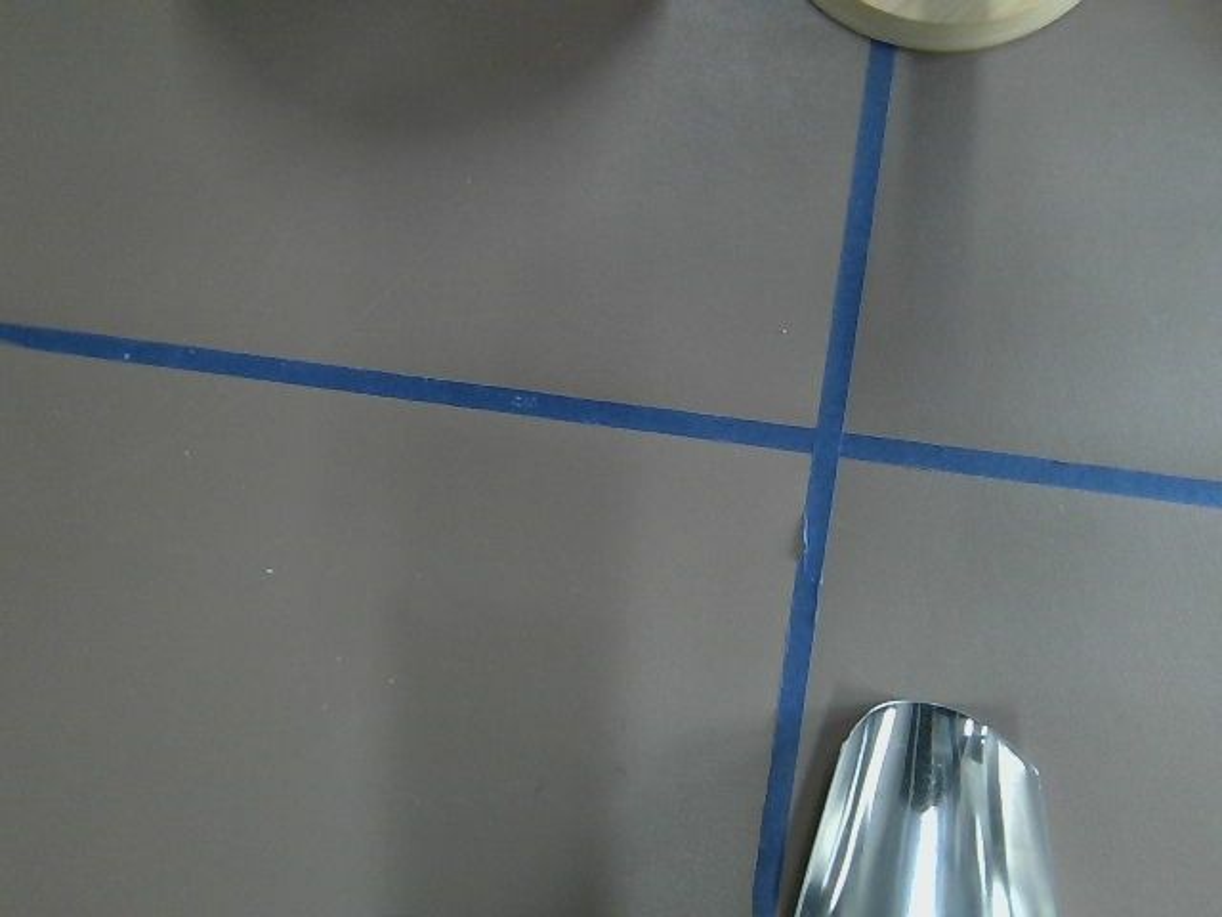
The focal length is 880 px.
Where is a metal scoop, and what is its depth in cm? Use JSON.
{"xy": [927, 812], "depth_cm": 32.7}
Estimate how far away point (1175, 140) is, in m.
0.338
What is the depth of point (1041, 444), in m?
0.339
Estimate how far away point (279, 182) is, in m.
0.362
